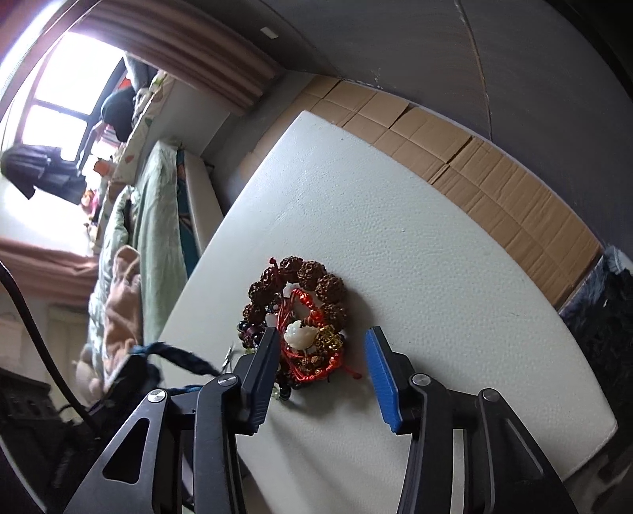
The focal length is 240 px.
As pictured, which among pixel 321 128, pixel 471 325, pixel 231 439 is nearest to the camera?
pixel 231 439

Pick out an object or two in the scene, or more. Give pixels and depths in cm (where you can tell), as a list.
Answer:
- white charm (298, 334): 14.6 cm
- brown seed-bead bracelet (308, 276)
- blurred blue flower (173, 352): 14.4 cm

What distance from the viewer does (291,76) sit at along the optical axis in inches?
44.15

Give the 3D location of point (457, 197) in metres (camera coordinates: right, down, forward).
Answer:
(0.338, -0.184, 0.511)

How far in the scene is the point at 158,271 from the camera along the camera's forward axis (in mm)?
493

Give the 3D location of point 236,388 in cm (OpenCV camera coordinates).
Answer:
(-2.9, 4.0, 7.4)

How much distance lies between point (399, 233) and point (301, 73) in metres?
1.48

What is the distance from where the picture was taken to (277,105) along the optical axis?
3.668 feet

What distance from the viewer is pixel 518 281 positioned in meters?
0.09

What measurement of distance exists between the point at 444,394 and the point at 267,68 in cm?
168.1

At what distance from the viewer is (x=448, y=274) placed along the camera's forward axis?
11.3 centimetres

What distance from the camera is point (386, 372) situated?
3.23 inches

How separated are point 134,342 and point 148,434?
21.51 inches

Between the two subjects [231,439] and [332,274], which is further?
[332,274]

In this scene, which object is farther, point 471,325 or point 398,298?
point 398,298

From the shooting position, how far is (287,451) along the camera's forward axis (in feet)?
0.51

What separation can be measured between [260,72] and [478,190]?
1404 millimetres

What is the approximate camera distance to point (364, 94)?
0.75 metres
